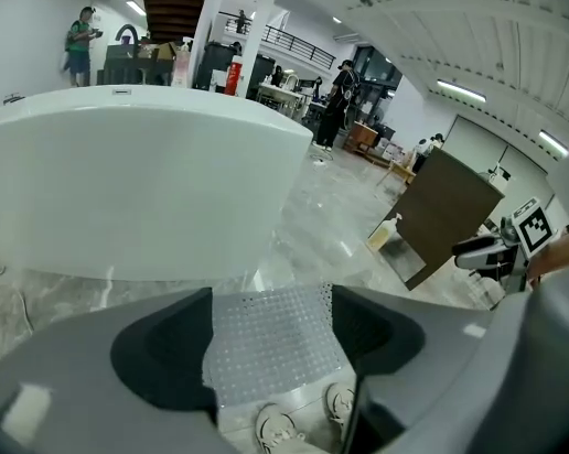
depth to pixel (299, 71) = 600 cm
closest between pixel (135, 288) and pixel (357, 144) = pixel (135, 288)
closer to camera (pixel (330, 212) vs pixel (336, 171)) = pixel (330, 212)
